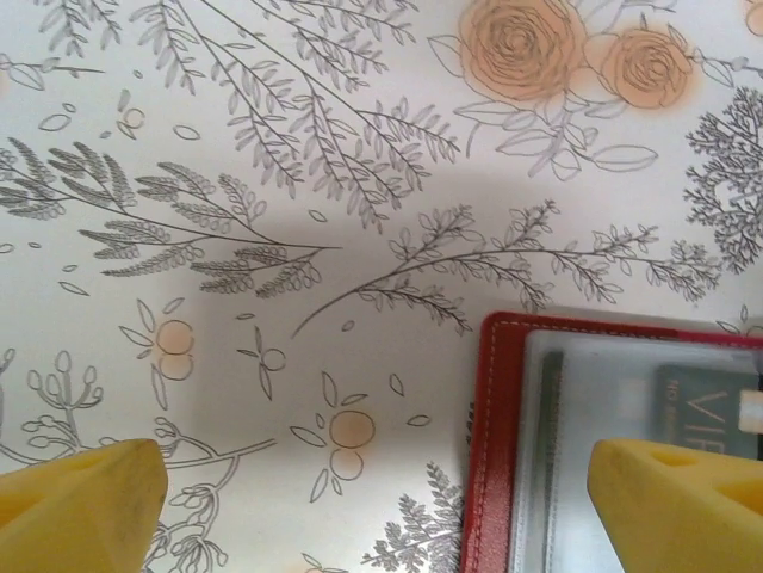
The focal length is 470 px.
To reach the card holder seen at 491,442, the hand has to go right.
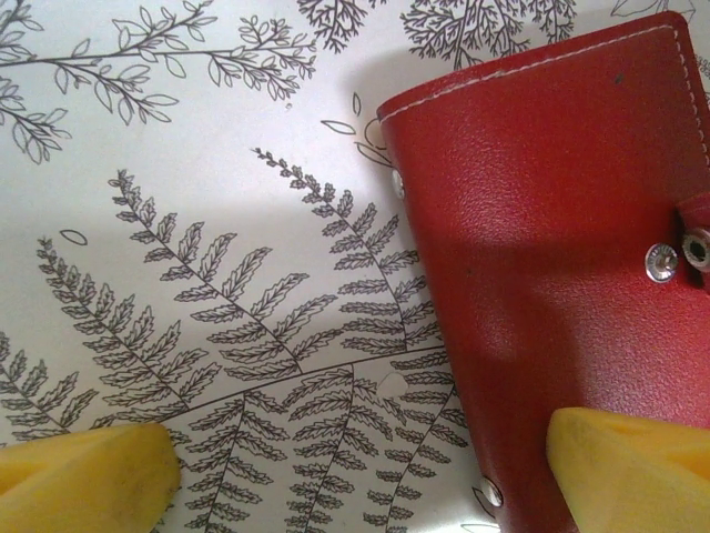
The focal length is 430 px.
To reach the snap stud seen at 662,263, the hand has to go right.
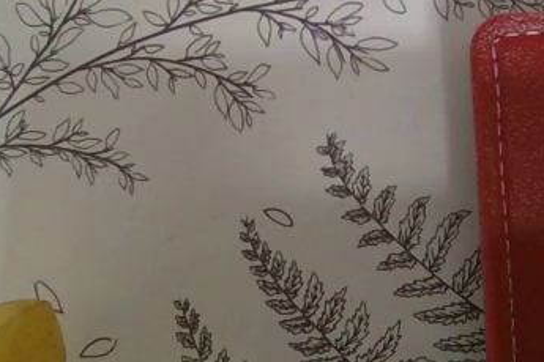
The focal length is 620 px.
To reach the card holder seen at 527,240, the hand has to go right.
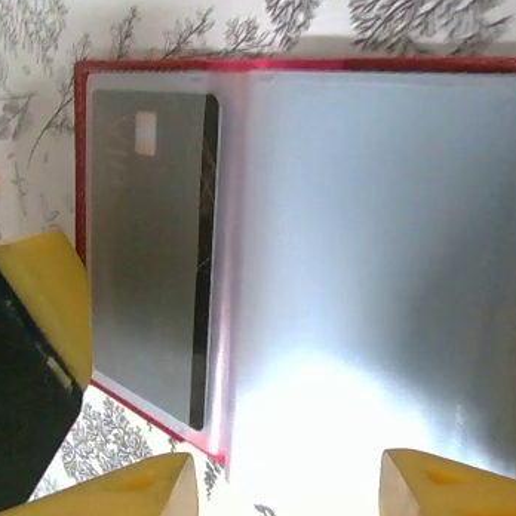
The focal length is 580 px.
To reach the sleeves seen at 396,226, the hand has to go right.
